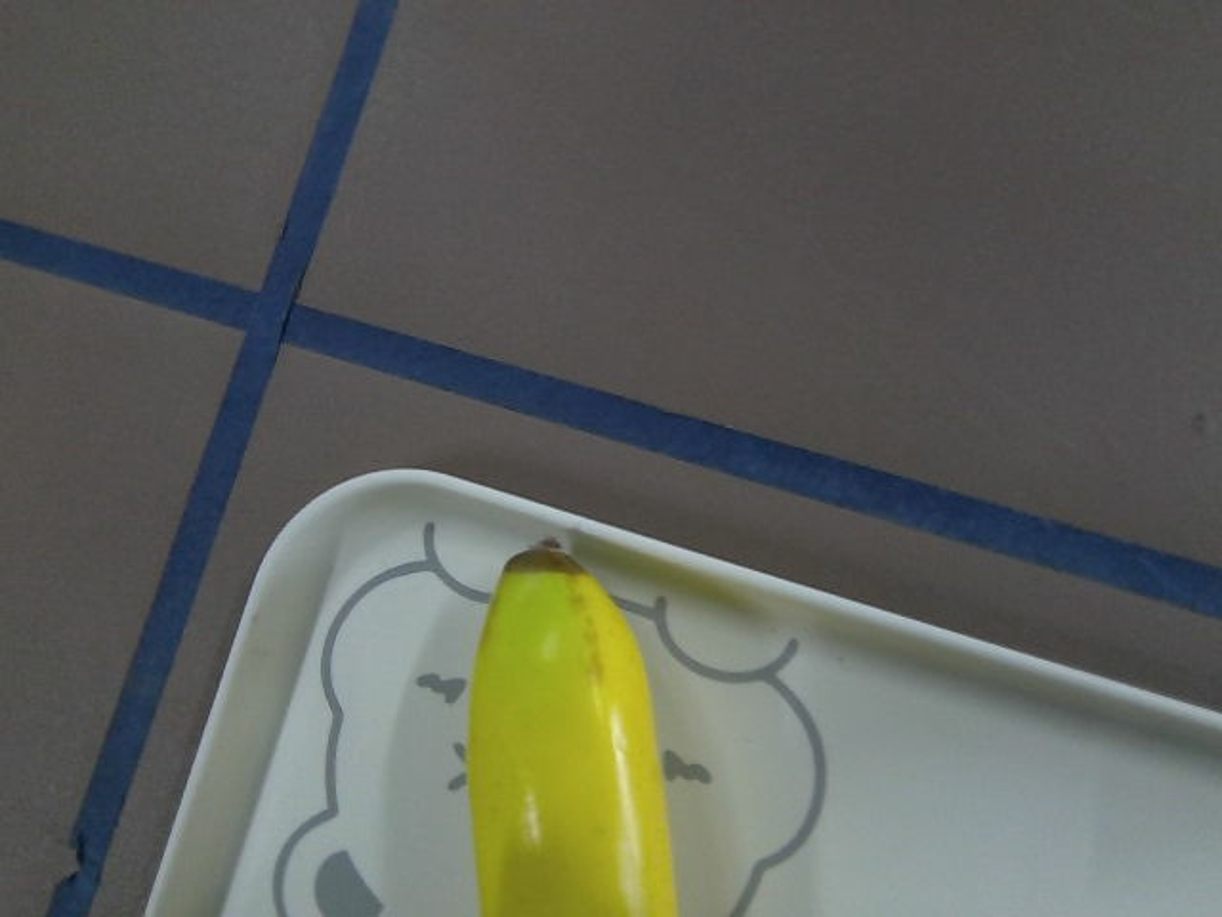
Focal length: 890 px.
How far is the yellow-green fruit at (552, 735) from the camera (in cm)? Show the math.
Actual span ≈ 3.5 cm
Opposite edges: (468, 744), (654, 726)
Span in the image = √((654 − 468)² + (744 − 726)²) = 187 px
Distance from the camera = focal length × actual span / span in the image = 890 × 3.5 / 187 = 16.7 cm
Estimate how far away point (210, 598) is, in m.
0.208
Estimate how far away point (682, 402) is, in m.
0.197
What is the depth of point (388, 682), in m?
0.198
